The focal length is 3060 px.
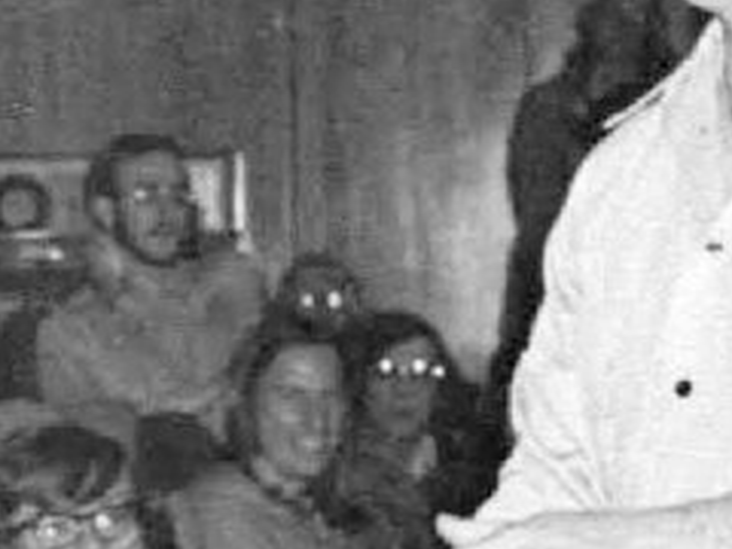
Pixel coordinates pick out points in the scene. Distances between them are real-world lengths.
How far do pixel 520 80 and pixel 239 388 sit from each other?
1.82 metres

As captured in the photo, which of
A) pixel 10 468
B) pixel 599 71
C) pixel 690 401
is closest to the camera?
pixel 690 401

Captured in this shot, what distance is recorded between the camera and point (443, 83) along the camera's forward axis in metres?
6.65

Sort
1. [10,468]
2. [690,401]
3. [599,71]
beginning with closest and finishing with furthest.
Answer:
[690,401] < [10,468] < [599,71]

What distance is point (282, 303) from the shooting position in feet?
18.1

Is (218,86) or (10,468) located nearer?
(10,468)

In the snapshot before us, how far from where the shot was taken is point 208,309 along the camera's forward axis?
5.25 metres

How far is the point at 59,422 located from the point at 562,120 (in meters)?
1.73

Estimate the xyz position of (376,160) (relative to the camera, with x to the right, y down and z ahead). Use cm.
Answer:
(2, -25, 666)

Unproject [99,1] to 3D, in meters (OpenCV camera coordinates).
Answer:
(-0.57, -0.58, 6.50)

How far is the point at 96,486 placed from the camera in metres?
4.30

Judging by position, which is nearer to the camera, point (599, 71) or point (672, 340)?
point (672, 340)

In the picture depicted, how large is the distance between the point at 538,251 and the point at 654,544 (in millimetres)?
4679

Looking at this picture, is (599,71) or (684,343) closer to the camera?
(684,343)

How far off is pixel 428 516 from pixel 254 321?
600mm

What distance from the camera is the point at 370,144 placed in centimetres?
667

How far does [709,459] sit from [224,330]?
11.6ft

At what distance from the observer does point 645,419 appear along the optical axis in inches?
69.9

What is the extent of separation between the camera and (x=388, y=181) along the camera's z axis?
6.63m

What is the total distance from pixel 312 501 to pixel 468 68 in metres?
2.03

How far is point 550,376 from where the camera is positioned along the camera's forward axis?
1887mm

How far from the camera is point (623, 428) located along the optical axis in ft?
5.91

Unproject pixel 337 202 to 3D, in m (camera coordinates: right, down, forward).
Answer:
(-0.06, -0.15, 6.58)
